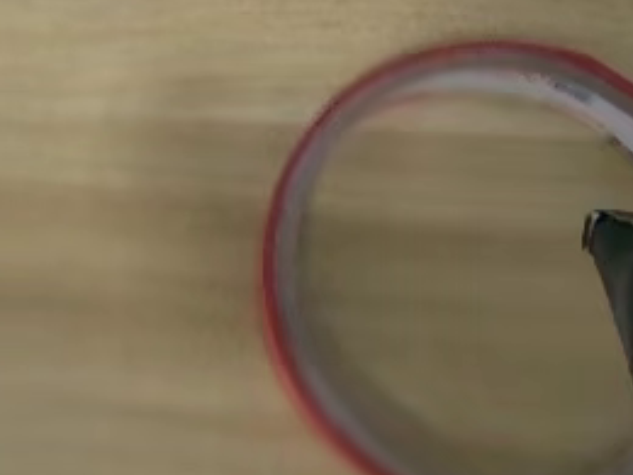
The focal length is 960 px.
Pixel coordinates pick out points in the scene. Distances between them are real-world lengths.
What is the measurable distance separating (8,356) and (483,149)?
0.100 metres

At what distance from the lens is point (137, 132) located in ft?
0.602

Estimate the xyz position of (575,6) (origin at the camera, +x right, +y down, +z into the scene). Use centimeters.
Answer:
(5.4, -4.9, 20.9)

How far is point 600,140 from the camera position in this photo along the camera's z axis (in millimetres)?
201

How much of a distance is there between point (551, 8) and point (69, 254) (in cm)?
11.3

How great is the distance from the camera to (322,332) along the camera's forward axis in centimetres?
18.2

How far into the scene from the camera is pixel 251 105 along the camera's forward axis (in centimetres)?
19.0

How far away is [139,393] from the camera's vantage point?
17.3 cm

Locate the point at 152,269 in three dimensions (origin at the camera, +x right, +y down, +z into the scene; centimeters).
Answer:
(-3.1, 0.6, 17.8)

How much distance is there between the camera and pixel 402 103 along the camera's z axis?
19.6 cm

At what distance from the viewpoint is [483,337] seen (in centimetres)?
18.8

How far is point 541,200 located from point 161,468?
0.090m

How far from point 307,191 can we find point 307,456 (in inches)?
1.92

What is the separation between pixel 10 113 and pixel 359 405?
85 millimetres

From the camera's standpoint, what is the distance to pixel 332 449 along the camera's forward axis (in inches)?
7.01

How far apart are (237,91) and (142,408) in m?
0.064

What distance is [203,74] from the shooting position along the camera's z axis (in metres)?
0.189

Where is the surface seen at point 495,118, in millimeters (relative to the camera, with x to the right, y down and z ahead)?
(35, -24, 199)
